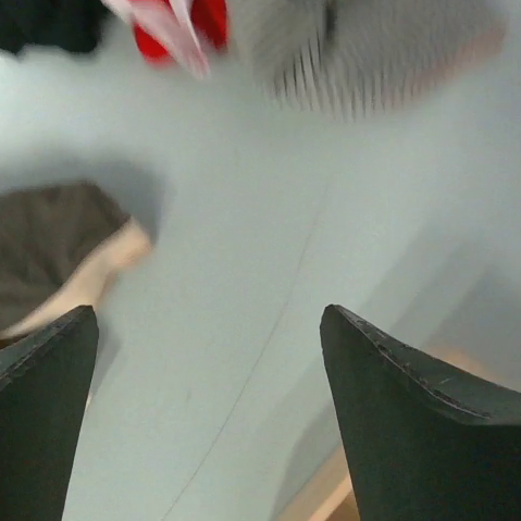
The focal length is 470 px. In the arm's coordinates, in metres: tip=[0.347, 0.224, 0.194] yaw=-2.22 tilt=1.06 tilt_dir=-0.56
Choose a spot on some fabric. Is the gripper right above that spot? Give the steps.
Fabric: at (346, 58)
Spot straight below the gripper: (252, 328)
Offset right in the picture ≈ 0.063 m
Offset up in the picture ≈ 0.160 m
Picture right, in the arm's axes = (cos(yaw), sin(yaw)) = (cos(-2.22), sin(-2.22)) = (-0.605, -0.797)
Picture up, in the arm's axes = (-sin(yaw), cos(yaw)) = (0.797, -0.605)
Move = offset right · picture right + offset up · picture up = 0.063 · (-0.605, -0.797) + 0.160 · (0.797, -0.605) = (0.089, -0.147) m
New position = tip + move = (0.347, 0.224) + (0.089, -0.147) = (0.436, 0.077) m
Distance to move = √(0.089² + (-0.147)²) = 0.172 m
Lined up (within 0.02 m)? 0.172 ≥ 0.02, so no
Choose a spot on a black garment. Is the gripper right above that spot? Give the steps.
Black garment: at (58, 23)
Spot straight below the gripper: (252, 328)
Offset right in the picture ≈ -0.133 m
Offset up in the picture ≈ 0.217 m
Picture right, in the arm's axes = (cos(yaw), sin(yaw)) = (cos(-2.22), sin(-2.22)) = (-0.605, -0.797)
Picture up, in the arm's axes = (-sin(yaw), cos(yaw)) = (0.797, -0.605)
Move = offset right · picture right + offset up · picture up = -0.133 · (-0.605, -0.797) + 0.217 · (0.797, -0.605) = (0.253, -0.025) m
New position = tip + move = (0.347, 0.224) + (0.253, -0.025) = (0.600, 0.199) m
Distance to move = √(0.253² + (-0.025)²) = 0.254 m
Lined up (within 0.02 m)? 0.254 ≥ 0.02, so no
